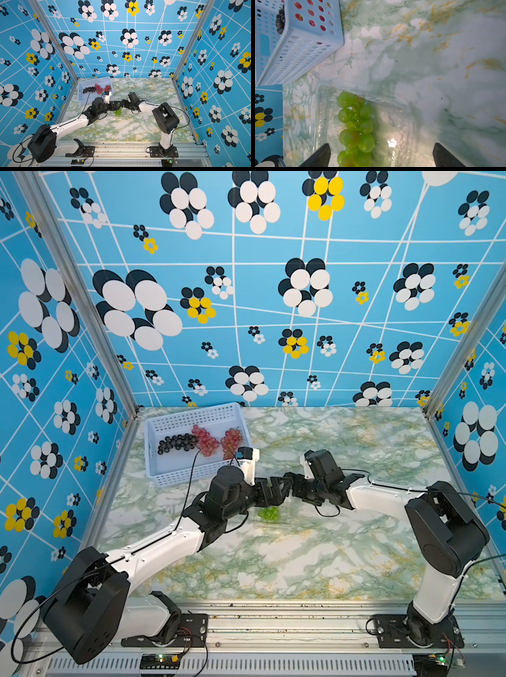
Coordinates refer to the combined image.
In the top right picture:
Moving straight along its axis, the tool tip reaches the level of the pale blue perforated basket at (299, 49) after 12.2 cm.
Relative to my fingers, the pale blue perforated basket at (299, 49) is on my left.
